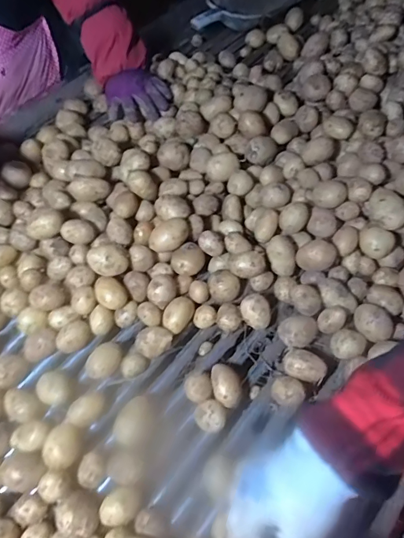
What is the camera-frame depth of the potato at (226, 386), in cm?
52.8
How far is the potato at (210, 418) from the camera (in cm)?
50.8
